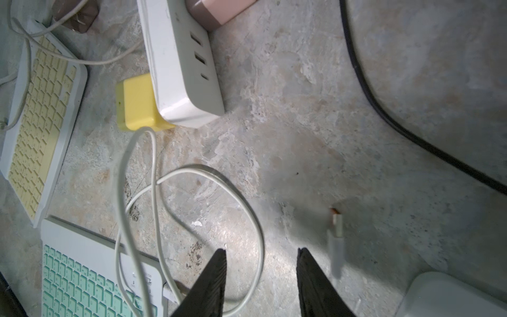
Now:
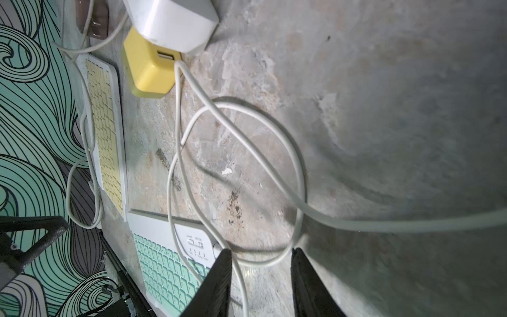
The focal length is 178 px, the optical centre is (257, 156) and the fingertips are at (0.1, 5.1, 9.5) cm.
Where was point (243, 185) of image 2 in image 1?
[209, 240]
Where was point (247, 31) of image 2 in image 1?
[245, 133]
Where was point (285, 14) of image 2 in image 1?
[274, 142]
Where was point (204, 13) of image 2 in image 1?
[215, 113]
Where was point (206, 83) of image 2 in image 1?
[198, 146]
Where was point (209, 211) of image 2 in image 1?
[167, 251]
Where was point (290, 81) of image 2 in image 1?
[267, 184]
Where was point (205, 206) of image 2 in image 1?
[164, 244]
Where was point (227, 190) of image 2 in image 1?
[192, 239]
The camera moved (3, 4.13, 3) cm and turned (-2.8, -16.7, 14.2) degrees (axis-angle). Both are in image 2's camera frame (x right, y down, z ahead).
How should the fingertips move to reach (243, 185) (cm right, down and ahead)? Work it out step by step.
Same point in image 1: (209, 240)
Lens distortion: small, but non-square pixels can throw off triangulation
Depth ≈ 12.3 cm
Right of the camera = (x − centre x) × depth ÷ focal length = (243 − 257) × 12.3 ÷ 178 = -1.0 cm
Down from the camera = (y − centre y) × depth ÷ focal length = (185 − 156) × 12.3 ÷ 178 = 2.0 cm
Offset = (right, down, depth) − fingertips = (-1.0, 2.0, 12.3) − (0.1, 5.1, 9.5) = (-1.1, -3.1, 2.8) cm
Is that point where the fingertips would close? no
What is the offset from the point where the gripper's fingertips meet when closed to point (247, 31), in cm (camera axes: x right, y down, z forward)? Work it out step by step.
Same point in image 1: (245, 133)
Lens distortion: small
Without the rotation = (245, 133) rotated by (2.8, 16.7, -14.2) degrees = (291, 121)
Disparity in y = 121 − 31 = 90 px
Pixels from centre = 121 − 156 = -35 px
Depth = (focal length × move down − pixels from centre × move ahead) ÷ disparity = (178 × 4.13 − (-35) × 3) ÷ 90 = (735.14 − (-105)) ÷ 90 = 840.14 ÷ 90 = 9.3 cm
Right of the camera ≈ -0.5 cm
Down from the camera ≈ -6.1 cm
Offset = (right, down, depth) − fingertips = (-0.5, -6.1, 9.3) − (0.1, 5.1, 9.5) = (-0.6, -11.2, -0.2) cm
Is that point where the fingertips would close? no
